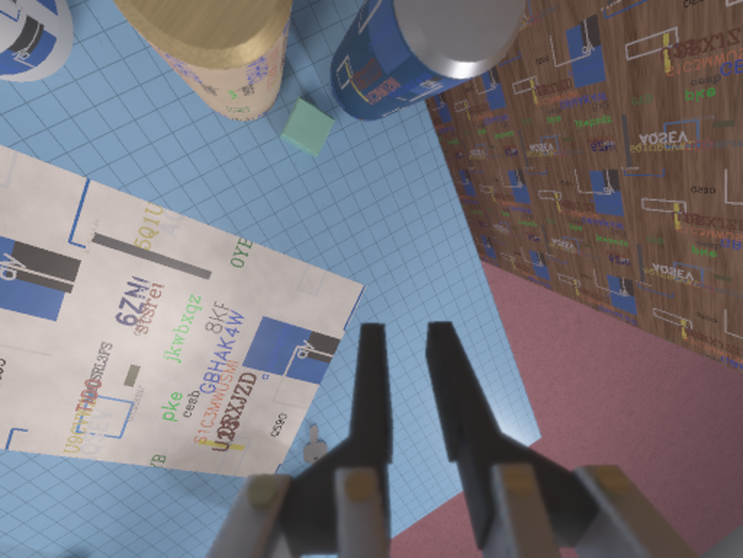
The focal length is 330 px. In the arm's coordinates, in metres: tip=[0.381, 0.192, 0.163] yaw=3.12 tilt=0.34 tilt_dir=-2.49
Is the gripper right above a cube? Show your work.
Cube: pixel (306, 127)
Spot straight below the gripper: (318, 231)
Error right in the picture ≈ -0.007 m
Error up in the picture ≈ 0.071 m
Picture right, in the arm's axes = (cos(yaw), sin(yaw)) = (cos(3.12), sin(3.12)) = (-1.000, 0.022)
Picture up, in the arm's axes = (-sin(yaw), cos(yaw)) = (-0.022, -1.000)
Move = error right × picture right + error up × picture up = -0.007 × (-1.000, 0.022) + 0.071 × (-0.022, -1.000) = (0.005, -0.071) m
Goal = tip + move = (0.381, 0.192) + (0.005, -0.071) = (0.386, 0.121) m
Distance to move = √(0.005² + (-0.071)²) = 0.071 m
Lined up (within 0.02 m)? 0.071 ≥ 0.02, so no
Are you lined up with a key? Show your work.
Key: pixel (314, 446)
Spot straight below the gripper: (318, 231)
Error right in the picture ≈ -0.021 m
Error up in the picture ≈ -0.204 m
Picture right, in the arm's axes = (cos(yaw), sin(yaw)) = (cos(3.12), sin(3.12)) = (-1.000, 0.022)
Picture up, in the arm's axes = (-sin(yaw), cos(yaw)) = (-0.022, -1.000)
Move = error right × picture right + error up × picture up = -0.021 × (-1.000, 0.022) + (-0.204) × (-0.022, -1.000) = (0.025, 0.204) m
Goal = tip + move = (0.381, 0.192) + (0.025, 0.204) = (0.406, 0.396) m
Distance to move = √(0.025² + 0.204²) = 0.206 m
Lined up (within 0.02 m)? 0.206 ≥ 0.02, so no
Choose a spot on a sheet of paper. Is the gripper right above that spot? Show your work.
Sheet of paper: pixel (153, 330)
Spot straight below the gripper: (318, 231)
Error right in the picture ≈ -0.128 m
Error up in the picture ≈ -0.065 m
Picture right, in the arm's axes = (cos(yaw), sin(yaw)) = (cos(3.12), sin(3.12)) = (-1.000, 0.022)
Picture up, in the arm's axes = (-sin(yaw), cos(yaw)) = (-0.022, -1.000)
Move = error right × picture right + error up × picture up = -0.128 × (-1.000, 0.022) + (-0.065) × (-0.022, -1.000) = (0.129, 0.062) m
Goal = tip + move = (0.381, 0.192) + (0.129, 0.062) = (0.510, 0.254) m
Distance to move = √(0.129² + 0.062²) = 0.143 m
Lined up (within 0.02 m)? 0.143 ≥ 0.02, so no
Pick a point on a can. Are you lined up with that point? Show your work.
Can: pixel (418, 51)
Spot straight below the gripper: (318, 231)
Error right in the picture ≈ 0.023 m
Error up in the picture ≈ 0.086 m
Picture right, in the arm's axes = (cos(yaw), sin(yaw)) = (cos(3.12), sin(3.12)) = (-1.000, 0.022)
Picture up, in the arm's axes = (-sin(yaw), cos(yaw)) = (-0.022, -1.000)
Move = error right × picture right + error up × picture up = 0.023 × (-1.000, 0.022) + 0.086 × (-0.022, -1.000) = (-0.025, -0.085) m
Goal = tip + move = (0.381, 0.192) + (-0.025, -0.085) = (0.356, 0.107) m
Distance to move = √((-0.025)² + (-0.085)²) = 0.089 m
Lined up (within 0.02 m)? 0.089 ≥ 0.02, so no
